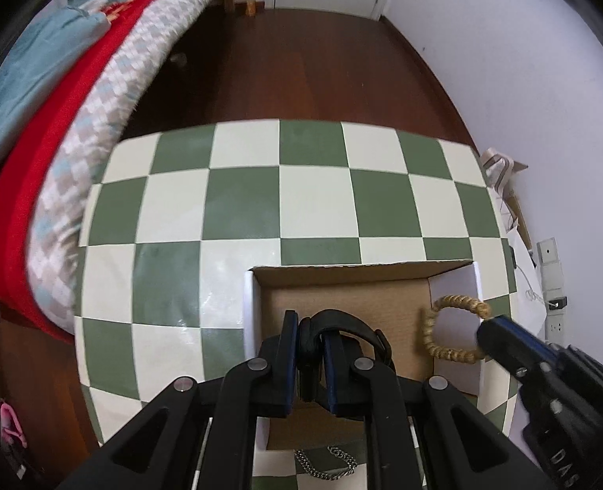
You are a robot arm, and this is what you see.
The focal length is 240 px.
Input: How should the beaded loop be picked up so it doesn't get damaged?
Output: Grip it gently, without pulling
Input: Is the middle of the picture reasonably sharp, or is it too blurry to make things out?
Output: Reasonably sharp
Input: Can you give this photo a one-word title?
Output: Checkerboard
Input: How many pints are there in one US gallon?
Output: There are 8 pints in one US gallon.
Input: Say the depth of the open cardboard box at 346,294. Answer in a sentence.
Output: The distance from the camera to the open cardboard box at 346,294 is 21.0 cm.
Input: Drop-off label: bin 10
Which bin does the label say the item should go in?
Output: The label says it should go in bin 10.
